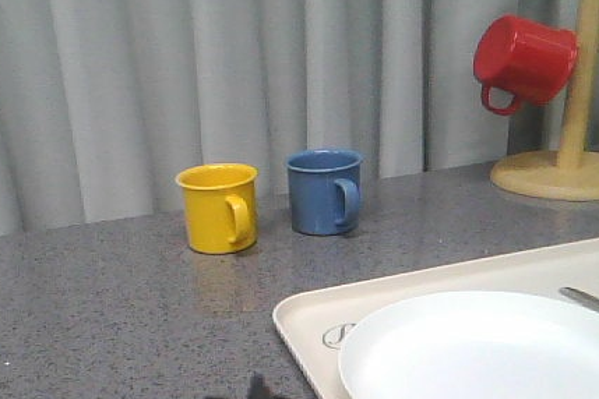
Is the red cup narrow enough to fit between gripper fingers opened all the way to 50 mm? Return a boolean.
False
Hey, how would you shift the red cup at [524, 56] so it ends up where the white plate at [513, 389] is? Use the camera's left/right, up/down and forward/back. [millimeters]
left: 104 / down: 279 / back: 245
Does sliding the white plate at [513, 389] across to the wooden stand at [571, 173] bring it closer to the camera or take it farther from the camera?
farther
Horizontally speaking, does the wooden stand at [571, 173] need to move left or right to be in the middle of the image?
left
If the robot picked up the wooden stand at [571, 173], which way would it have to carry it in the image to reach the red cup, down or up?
up
